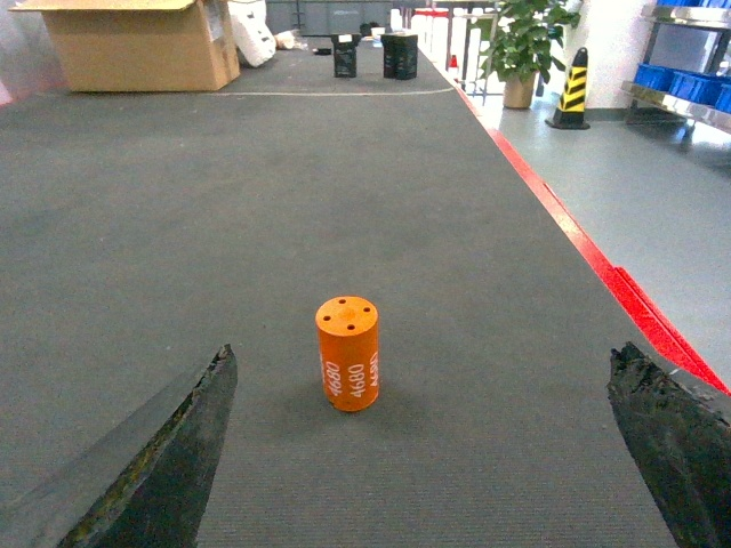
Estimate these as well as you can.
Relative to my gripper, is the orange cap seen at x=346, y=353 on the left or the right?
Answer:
It's left for the orange cap seen at x=346, y=353.
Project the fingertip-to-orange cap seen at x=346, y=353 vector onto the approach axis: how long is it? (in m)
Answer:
Something like 0.171 m.
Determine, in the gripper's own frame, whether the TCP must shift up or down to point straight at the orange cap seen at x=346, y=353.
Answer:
Shift down.
